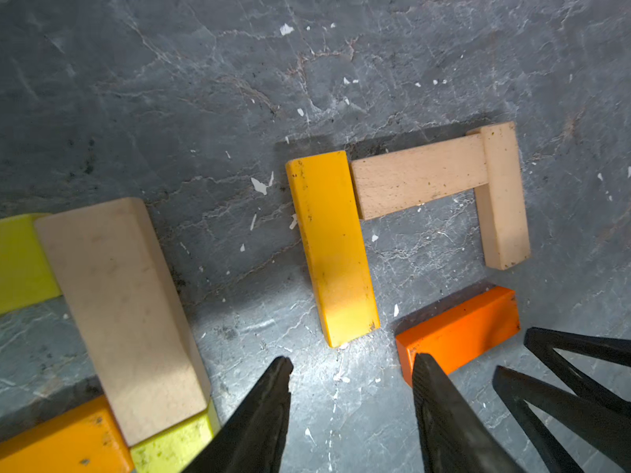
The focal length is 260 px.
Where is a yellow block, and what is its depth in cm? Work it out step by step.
Pixel: (318, 174)
Edge pixels: (314, 156), (356, 337)
Size in pixels = sqrt((356 - 314)**2 + (337 - 156)**2) = 186 px
Physical size ~ 8.8 cm
Distance from the camera = focal length * physical size / size in pixels = 260 * 8.8 / 186 = 12.3 cm
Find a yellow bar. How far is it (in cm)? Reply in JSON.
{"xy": [162, 454], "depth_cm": 10.9}
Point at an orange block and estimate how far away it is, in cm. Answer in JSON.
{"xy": [457, 336], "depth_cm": 16.1}
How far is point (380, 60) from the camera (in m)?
0.153
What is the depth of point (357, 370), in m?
0.154
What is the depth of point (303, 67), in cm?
13.8
